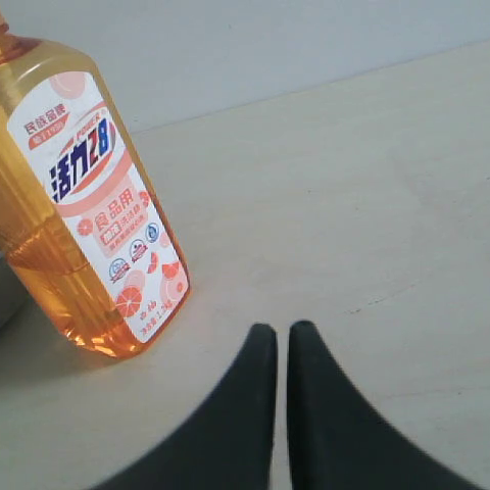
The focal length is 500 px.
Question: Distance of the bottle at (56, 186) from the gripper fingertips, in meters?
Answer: Approx. 0.212 m

